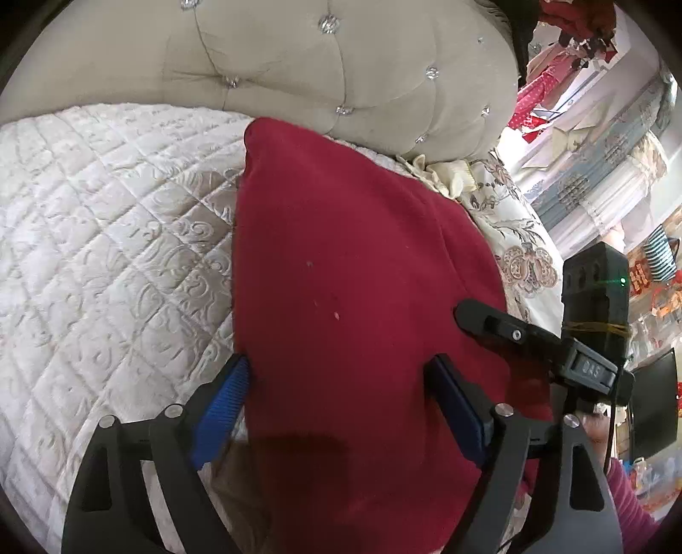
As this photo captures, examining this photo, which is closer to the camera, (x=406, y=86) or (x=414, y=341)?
(x=414, y=341)

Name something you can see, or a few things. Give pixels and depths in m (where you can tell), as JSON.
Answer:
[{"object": "red cloth", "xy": [354, 298], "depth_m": 0.115}, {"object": "tufted headboard", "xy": [341, 64], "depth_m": 0.225}, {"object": "white quilt", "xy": [107, 256]}]

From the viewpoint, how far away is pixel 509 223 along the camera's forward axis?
0.457 m

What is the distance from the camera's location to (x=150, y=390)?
0.296 feet

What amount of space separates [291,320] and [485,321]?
10.5cm

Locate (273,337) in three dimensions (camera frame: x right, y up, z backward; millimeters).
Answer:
(-30, -23, -111)

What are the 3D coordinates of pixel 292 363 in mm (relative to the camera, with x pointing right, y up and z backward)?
(-20, -32, -104)

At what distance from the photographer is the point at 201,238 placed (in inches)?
5.65

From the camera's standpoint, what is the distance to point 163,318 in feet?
0.363

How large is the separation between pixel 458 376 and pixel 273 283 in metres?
0.091

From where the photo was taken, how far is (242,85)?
21.8cm

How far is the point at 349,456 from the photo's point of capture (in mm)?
89

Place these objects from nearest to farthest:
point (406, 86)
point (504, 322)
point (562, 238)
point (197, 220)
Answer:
point (504, 322) → point (197, 220) → point (406, 86) → point (562, 238)

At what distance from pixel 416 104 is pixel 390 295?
335mm

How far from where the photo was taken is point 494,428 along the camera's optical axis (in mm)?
63

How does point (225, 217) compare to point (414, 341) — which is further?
point (225, 217)

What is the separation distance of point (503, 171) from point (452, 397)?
65.9 cm

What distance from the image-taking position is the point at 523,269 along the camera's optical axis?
1.402 feet
